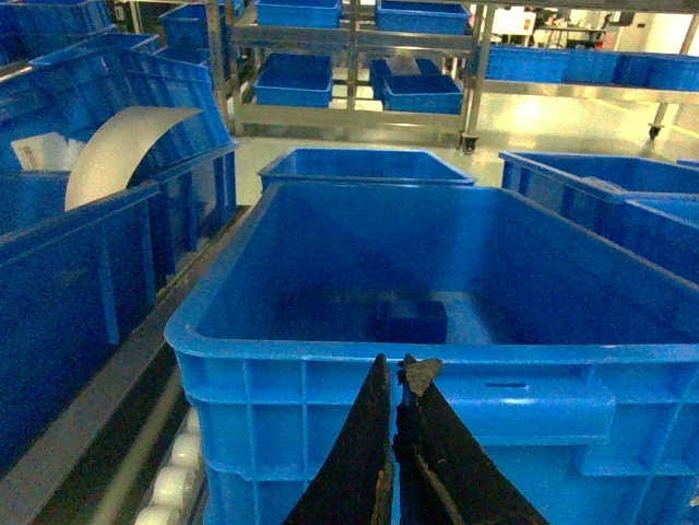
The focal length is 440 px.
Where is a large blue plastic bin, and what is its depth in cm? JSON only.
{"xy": [384, 166], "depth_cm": 102.4}
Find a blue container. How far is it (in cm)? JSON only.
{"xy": [569, 374], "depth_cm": 20.8}
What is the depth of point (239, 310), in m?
0.321
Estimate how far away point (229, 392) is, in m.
0.202
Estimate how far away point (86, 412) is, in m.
0.367
